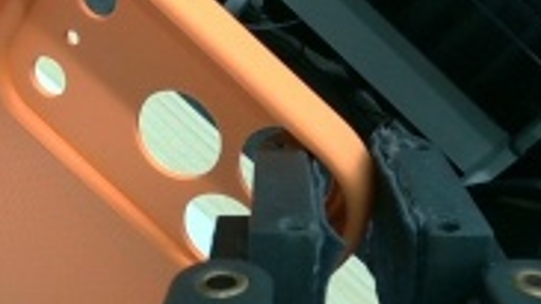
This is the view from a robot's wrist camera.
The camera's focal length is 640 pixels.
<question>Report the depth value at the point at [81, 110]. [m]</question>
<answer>0.10 m</answer>
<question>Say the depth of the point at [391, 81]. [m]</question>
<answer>1.62 m</answer>
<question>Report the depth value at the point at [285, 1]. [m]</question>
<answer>1.63 m</answer>
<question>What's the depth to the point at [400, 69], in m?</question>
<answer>1.59 m</answer>
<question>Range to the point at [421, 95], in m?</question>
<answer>1.60 m</answer>
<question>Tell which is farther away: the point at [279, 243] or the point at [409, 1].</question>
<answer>the point at [409, 1]</answer>
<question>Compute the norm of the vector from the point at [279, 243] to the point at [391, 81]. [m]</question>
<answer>1.58 m</answer>
